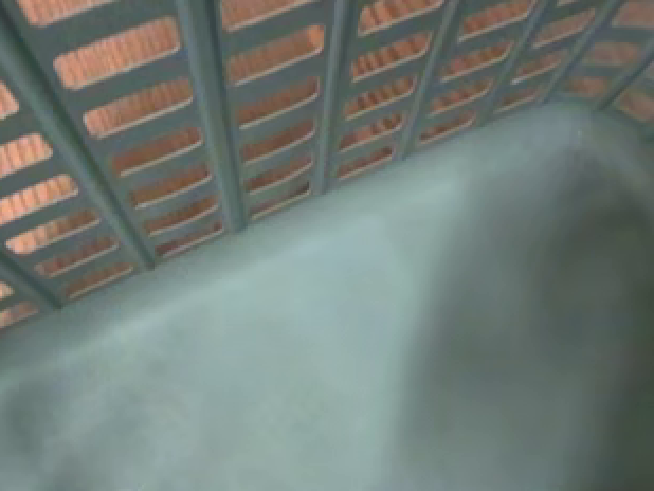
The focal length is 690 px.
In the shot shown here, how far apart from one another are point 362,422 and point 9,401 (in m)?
0.14

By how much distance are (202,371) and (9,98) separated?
15.0 cm

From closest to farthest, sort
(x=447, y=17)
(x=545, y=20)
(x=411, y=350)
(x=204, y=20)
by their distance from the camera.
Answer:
(x=204, y=20)
(x=447, y=17)
(x=545, y=20)
(x=411, y=350)

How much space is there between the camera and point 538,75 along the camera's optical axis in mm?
264

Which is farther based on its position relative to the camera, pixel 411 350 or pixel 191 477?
pixel 411 350

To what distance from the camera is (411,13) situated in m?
0.18

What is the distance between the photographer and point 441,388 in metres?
0.28

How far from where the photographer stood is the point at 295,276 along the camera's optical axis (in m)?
0.28

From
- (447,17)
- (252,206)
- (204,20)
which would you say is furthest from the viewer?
(252,206)

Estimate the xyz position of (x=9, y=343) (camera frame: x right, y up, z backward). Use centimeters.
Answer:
(-11.9, -3.7, -25.6)

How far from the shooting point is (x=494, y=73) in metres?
0.24

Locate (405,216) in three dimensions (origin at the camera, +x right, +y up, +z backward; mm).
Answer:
(33, 12, -289)

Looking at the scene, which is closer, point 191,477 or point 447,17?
point 447,17

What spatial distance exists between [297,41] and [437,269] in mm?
142

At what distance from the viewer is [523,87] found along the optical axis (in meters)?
0.27

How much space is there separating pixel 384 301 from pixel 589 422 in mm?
98

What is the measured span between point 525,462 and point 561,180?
4.78 inches

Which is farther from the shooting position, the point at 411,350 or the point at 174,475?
the point at 411,350

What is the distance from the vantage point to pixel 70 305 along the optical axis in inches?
10.11

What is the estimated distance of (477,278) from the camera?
288 millimetres

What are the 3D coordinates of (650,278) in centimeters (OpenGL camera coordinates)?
(14.0, -1.4, -29.6)

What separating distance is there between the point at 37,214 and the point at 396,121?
0.12 m

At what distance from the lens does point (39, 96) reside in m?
0.14
